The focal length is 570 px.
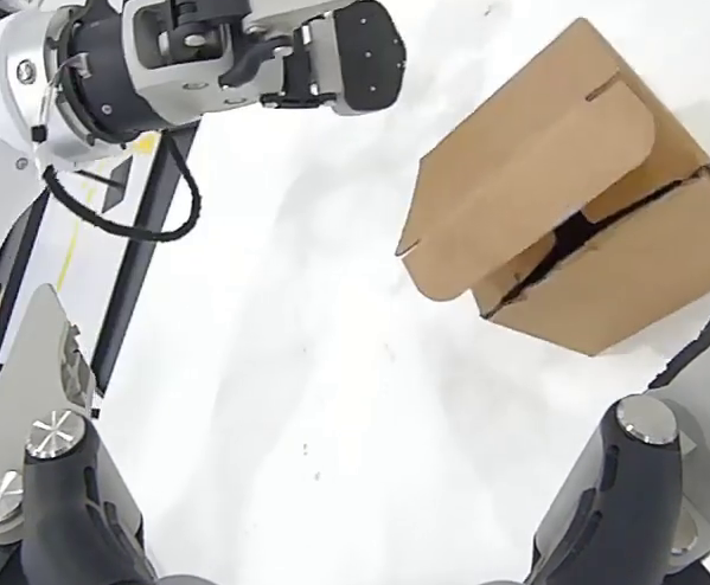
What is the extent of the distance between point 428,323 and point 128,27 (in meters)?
0.209

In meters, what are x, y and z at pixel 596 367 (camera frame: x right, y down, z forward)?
(0.102, 0.034, 0.246)

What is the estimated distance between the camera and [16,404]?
96mm

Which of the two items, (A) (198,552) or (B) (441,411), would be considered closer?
(B) (441,411)

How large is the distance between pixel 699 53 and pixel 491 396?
186 millimetres

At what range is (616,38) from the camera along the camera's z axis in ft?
0.886

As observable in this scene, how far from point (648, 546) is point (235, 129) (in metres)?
0.558

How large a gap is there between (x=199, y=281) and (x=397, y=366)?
274mm

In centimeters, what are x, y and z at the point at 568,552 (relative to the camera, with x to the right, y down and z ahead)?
(2.4, 3.0, 6.6)

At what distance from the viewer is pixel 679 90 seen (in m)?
0.242

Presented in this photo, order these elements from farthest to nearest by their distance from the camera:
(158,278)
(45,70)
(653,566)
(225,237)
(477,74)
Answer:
(158,278)
(225,237)
(477,74)
(45,70)
(653,566)

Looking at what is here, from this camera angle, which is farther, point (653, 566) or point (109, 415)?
point (109, 415)

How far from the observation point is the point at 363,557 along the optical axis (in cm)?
32.1

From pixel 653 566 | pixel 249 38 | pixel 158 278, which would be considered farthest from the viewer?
pixel 158 278

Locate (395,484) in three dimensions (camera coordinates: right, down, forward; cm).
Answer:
(1.8, 10.5, 31.6)

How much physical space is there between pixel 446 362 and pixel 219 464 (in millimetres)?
223

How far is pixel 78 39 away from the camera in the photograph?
24.8 cm

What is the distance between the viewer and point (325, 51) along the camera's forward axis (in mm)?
282

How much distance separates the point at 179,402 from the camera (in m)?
0.511

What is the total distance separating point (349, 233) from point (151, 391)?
28.6 centimetres

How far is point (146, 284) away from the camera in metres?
0.632

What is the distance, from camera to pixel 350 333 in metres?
0.371
